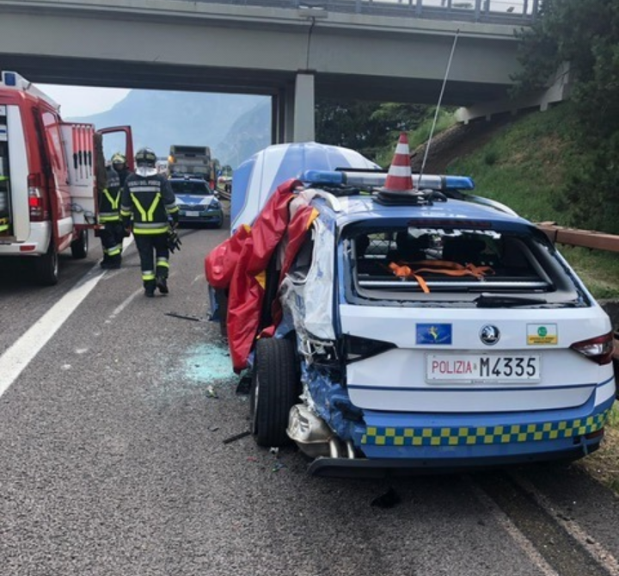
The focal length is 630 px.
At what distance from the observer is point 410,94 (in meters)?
26.0

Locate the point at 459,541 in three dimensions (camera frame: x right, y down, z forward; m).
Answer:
(0.69, 1.17, 2.92)

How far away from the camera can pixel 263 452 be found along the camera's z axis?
381 centimetres

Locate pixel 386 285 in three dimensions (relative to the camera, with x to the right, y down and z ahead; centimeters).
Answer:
(40, -1, 331)

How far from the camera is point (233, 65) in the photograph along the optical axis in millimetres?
20297

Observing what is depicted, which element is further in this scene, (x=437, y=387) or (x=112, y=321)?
(x=112, y=321)

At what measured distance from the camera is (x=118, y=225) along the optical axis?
1069 cm

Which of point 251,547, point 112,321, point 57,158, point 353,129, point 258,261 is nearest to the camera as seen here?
point 251,547

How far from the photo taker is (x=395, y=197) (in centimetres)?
366

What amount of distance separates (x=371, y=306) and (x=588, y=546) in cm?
147

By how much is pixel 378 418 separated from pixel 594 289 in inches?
264

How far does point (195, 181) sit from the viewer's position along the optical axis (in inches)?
772

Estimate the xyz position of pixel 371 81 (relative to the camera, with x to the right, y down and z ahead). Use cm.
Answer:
(223, -738, 2258)

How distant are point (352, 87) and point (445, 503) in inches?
917

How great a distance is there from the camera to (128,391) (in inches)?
188

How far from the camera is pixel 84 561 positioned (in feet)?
8.86

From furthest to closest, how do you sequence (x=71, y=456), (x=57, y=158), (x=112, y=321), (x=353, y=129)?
(x=353, y=129)
(x=57, y=158)
(x=112, y=321)
(x=71, y=456)

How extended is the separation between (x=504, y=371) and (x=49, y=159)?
7.11m

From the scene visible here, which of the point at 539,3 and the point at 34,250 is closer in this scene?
the point at 34,250

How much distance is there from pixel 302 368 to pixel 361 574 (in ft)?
3.88

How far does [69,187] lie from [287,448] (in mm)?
7409

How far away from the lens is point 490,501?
3.29 meters

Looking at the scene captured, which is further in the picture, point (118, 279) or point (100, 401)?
point (118, 279)
